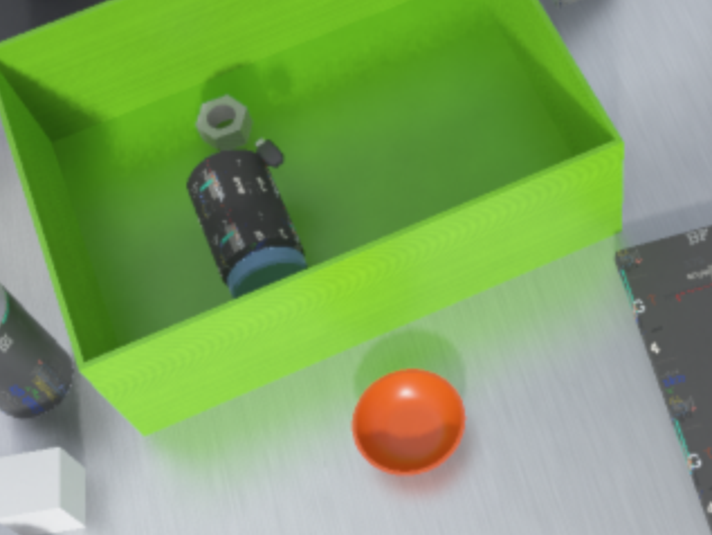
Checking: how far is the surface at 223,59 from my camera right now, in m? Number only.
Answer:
1.046
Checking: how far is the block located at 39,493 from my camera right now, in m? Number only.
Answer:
0.846
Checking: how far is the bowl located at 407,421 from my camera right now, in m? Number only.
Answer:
0.864
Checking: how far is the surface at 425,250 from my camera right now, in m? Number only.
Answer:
0.833
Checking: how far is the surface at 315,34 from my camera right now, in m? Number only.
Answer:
1.059
